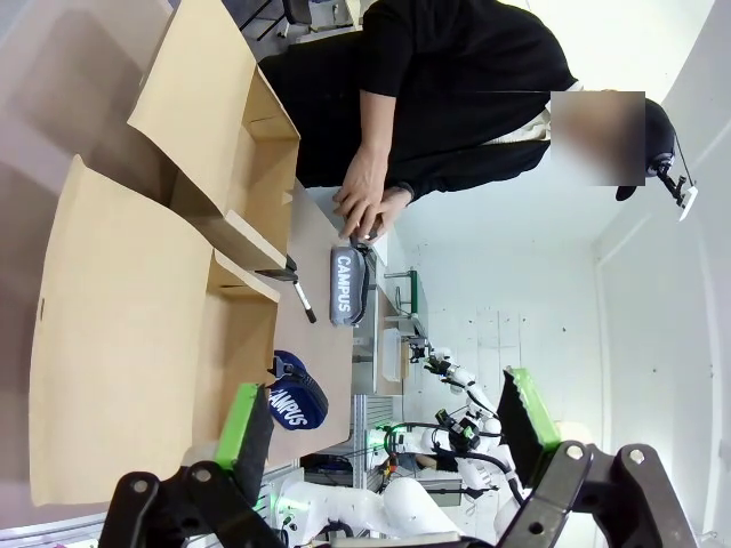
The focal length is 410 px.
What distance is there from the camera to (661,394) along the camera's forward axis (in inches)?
93.17

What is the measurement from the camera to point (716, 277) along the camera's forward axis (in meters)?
1.844

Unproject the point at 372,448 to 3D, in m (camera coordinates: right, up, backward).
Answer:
(0.042, -0.908, -2.117)

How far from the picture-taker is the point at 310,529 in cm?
96.1

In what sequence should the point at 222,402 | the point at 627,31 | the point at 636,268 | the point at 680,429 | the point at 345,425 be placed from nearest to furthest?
the point at 222,402 → the point at 345,425 → the point at 627,31 → the point at 680,429 → the point at 636,268

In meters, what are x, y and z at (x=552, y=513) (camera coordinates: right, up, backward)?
(0.040, -0.050, -0.073)

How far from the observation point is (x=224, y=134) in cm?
42.7

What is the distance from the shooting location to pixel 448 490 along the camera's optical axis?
89.70 inches

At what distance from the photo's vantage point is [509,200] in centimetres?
309.9

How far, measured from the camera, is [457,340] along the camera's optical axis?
11.732 ft

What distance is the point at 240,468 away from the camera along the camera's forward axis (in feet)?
0.319

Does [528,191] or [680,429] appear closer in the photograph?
[680,429]

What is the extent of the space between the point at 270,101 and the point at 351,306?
25.55 inches

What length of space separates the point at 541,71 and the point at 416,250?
3.212 m

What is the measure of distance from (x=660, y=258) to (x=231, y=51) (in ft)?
10.098

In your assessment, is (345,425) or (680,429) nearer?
(345,425)

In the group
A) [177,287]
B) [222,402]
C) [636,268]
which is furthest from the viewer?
[636,268]

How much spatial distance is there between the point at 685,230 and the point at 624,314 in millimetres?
1055

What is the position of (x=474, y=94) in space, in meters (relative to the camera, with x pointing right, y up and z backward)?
(0.209, 0.356, -0.721)

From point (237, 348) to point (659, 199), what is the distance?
3.033m

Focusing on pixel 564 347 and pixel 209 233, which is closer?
pixel 209 233

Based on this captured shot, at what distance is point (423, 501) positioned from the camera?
915 mm

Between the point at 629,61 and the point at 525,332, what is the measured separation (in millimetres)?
2385
